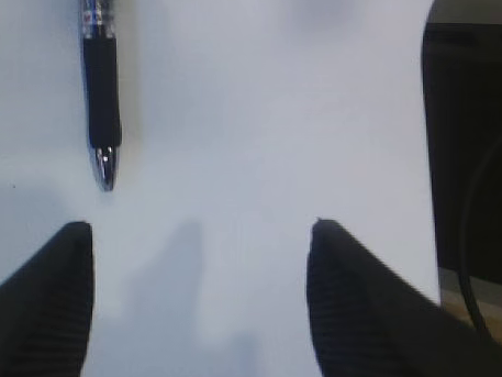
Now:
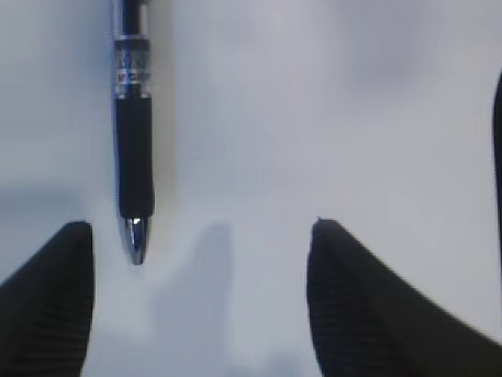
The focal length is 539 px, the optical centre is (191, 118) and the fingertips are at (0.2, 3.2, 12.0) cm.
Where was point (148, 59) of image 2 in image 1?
[112, 3]
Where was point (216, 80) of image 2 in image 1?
[174, 24]
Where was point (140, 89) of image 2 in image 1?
[105, 30]
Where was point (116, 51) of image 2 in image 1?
out of view
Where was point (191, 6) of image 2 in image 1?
out of view
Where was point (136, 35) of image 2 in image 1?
out of view
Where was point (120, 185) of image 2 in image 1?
[89, 118]
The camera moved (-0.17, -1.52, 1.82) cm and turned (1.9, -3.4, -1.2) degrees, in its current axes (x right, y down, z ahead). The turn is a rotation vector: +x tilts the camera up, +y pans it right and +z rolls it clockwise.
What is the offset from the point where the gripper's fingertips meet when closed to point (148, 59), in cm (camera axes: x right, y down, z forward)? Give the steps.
In image 1: (112, 3)
Lens distortion: small
Corrected for the turn = (112, 3) rotated by (-1.9, 3.4, 1.2) degrees = (147, 21)
Shift in y = 21 − 59 = -38 px
Pixels from centre = 21 − 118 = -97 px
Depth = (focal length × move down − pixels from centre × move ahead) / shift = (539 × (-1.52) − (-97) × 1.82) / (-38) = (-819.28 − (-176.54)) / (-38) = -642.74 / (-38) = 16.9 cm
Right of the camera = (x − centre x) × depth / focal length = (148 − 191) × 16.9 / 539 = -1.3 cm
Down from the camera = (y − centre y) × depth / focal length = (59 − 118) × 16.9 / 539 = -1.8 cm
Offset = (right, down, depth) − fingertips = (-1.3, -1.8, 16.9) − (0.2, 3.2, 12.0) = (-1.5, -5.0, 4.9) cm
Would closing now pinch that exact spot? no
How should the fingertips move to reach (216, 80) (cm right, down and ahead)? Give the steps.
In image 1: (174, 24)
Lens distortion: small
Corrected for the turn = (174, 24) rotated by (-1.9, 3.4, 1.2) degrees = (208, 42)
Shift in y = 42 − 80 = -38 px
Pixels from centre = 42 − 118 = -76 px
Depth = (focal length × move down − pixels from centre × move ahead) / shift = (539 × (-1.52) − (-76) × 1.82) / (-38) = (-819.28 − (-138.32)) / (-38) = -680.96 / (-38) = 17.9 cm
Right of the camera = (x − centre x) × depth / focal length = (216 − 191) × 17.9 / 539 = 0.8 cm
Down from the camera = (y − centre y) × depth / focal length = (80 − 118) × 17.9 / 539 = -1.3 cm
Offset = (right, down, depth) − fingertips = (0.8, -1.3, 17.9) − (0.2, 3.2, 12.0) = (0.6, -4.5, 5.9) cm
Would closing now pinch that exact spot? no
